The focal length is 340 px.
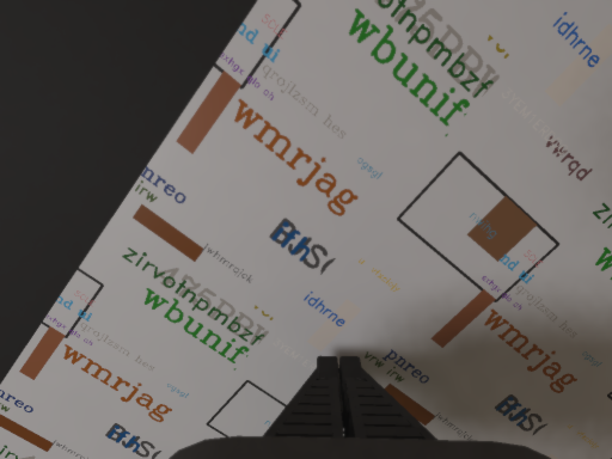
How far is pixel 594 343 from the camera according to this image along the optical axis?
0.411 ft

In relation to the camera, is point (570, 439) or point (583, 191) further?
point (570, 439)

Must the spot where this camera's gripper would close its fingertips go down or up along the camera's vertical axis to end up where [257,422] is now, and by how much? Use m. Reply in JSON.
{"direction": "down", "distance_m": 0.027}

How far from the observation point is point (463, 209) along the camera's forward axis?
0.365ft

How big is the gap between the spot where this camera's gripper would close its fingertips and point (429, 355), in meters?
0.035

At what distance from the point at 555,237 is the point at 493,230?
0.82 inches

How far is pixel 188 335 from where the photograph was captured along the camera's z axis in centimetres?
12.6

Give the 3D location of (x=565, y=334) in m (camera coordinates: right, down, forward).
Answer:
(0.094, 0.038, 0.124)

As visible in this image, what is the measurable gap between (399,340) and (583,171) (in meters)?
0.081

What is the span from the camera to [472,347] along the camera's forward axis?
12.6cm

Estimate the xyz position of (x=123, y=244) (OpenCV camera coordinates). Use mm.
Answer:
(-62, 5, 116)

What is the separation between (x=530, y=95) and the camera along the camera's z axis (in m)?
0.101

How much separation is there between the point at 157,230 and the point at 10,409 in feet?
0.333

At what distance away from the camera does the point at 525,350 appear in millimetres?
126

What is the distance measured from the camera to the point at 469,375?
13.0 centimetres

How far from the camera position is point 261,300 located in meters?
0.122

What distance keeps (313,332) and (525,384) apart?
0.083 metres

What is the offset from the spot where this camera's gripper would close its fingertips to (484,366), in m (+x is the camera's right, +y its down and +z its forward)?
(0.055, 0.001, 0.006)

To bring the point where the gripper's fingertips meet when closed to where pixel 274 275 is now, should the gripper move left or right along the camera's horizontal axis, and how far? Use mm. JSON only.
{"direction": "left", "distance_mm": 22}

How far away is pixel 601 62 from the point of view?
9.8 centimetres

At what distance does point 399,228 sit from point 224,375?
0.086 metres

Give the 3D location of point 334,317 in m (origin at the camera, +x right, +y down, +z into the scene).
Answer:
(0.010, 0.031, 0.123)

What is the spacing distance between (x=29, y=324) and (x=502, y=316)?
6.74 inches
